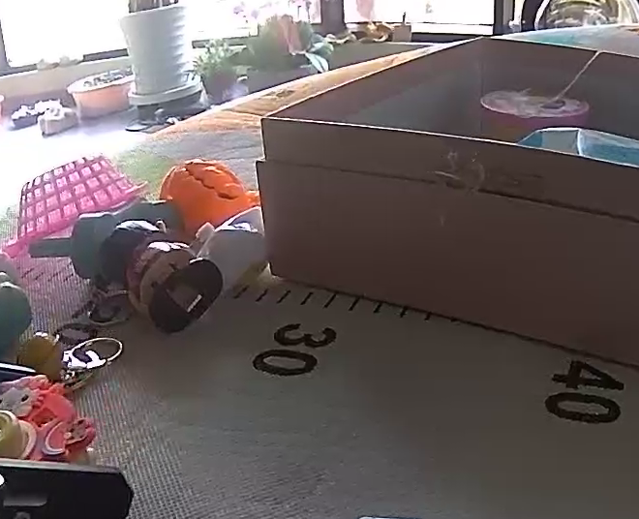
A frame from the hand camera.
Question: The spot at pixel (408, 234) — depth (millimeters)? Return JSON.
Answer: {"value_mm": 255}

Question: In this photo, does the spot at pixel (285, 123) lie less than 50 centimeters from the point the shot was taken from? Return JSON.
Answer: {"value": true}

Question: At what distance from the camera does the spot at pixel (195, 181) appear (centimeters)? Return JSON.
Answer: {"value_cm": 35.2}

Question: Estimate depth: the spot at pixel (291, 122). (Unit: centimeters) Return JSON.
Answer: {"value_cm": 27.0}

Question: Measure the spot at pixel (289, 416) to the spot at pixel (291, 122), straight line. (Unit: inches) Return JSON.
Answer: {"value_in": 4.4}

